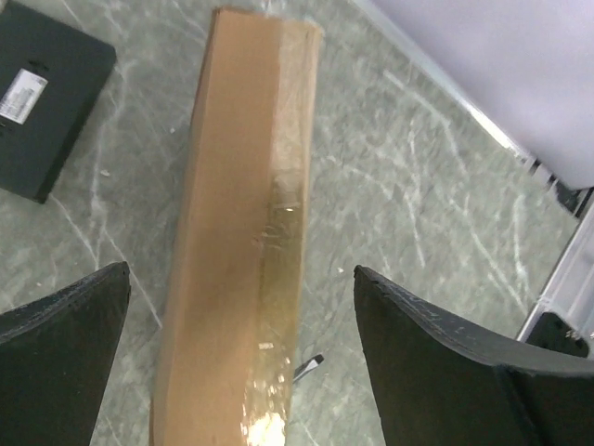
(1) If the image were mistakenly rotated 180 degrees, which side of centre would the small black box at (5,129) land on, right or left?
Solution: right
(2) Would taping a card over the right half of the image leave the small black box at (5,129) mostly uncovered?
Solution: yes
